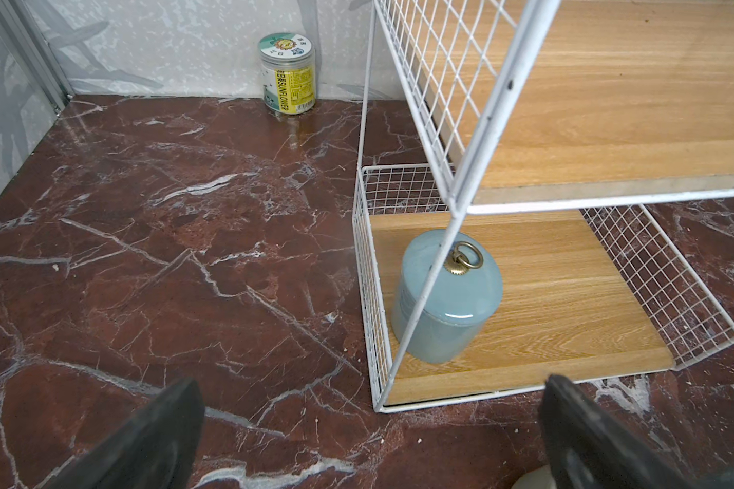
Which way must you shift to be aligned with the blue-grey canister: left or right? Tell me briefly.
With the gripper as reference, the blue-grey canister sits to the right.

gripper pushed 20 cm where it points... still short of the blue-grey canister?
No

